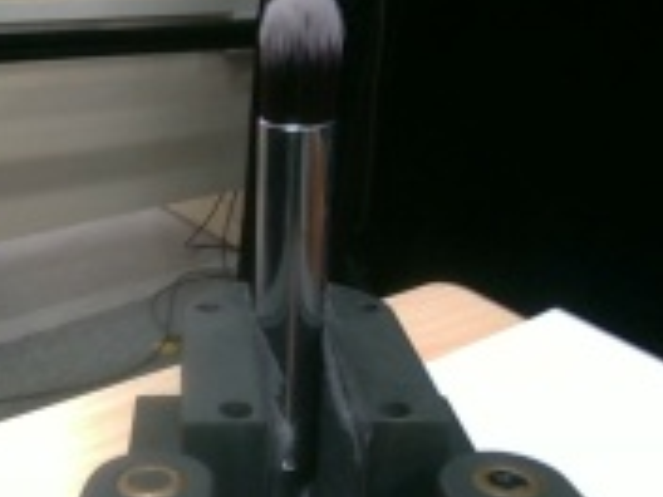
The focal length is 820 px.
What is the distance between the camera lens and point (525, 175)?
54.73 inches

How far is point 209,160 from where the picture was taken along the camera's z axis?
1.875 metres

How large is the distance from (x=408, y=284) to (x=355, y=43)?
457 mm

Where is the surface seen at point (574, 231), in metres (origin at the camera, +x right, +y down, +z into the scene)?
(0.368, -0.024, 1.339)

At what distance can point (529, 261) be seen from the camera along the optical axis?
4.614 ft

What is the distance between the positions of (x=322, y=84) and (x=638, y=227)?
4.110 feet

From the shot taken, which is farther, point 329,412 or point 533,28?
point 533,28

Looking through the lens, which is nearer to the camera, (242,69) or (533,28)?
(533,28)

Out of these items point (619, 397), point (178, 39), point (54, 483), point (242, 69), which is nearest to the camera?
point (54, 483)

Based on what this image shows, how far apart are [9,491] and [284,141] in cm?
37.9

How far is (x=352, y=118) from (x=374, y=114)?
5.1 centimetres

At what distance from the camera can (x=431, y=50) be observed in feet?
4.939

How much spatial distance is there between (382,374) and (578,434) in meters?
0.460

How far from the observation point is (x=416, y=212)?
156.7 centimetres

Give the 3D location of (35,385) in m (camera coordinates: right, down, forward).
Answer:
(-0.591, 0.274, 1.559)

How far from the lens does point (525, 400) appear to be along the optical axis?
53.7 cm

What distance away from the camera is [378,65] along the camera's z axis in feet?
4.876

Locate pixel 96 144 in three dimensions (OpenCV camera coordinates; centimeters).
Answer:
(-47.7, -21.0, 162.0)

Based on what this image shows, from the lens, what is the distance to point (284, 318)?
3.69 inches

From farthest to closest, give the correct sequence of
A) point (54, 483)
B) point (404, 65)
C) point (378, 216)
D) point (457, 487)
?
point (378, 216) > point (404, 65) > point (54, 483) > point (457, 487)

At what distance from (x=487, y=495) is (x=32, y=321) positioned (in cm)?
183.0

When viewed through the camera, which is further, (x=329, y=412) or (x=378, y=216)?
(x=378, y=216)

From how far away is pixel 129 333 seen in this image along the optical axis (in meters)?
1.806
